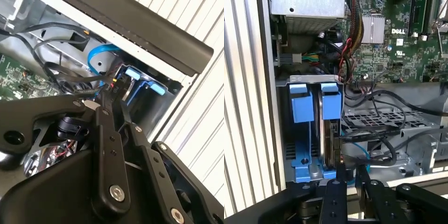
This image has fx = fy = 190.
**Question:** The surface at (129,156) and the surface at (159,163): distance?
**Answer:** Looks like 0.021 m.

**Question:** Camera distance of the surface at (129,156)?
**Answer:** That's 0.110 m.

**Question:** Can you tell me whether the surface at (152,34) or the surface at (44,191) is closer to the camera?
**Answer:** Closer: the surface at (44,191)

**Question:** What's the length of the vector from the surface at (67,119) to the surface at (127,74)?
**Answer:** About 0.118 m, straight-line.

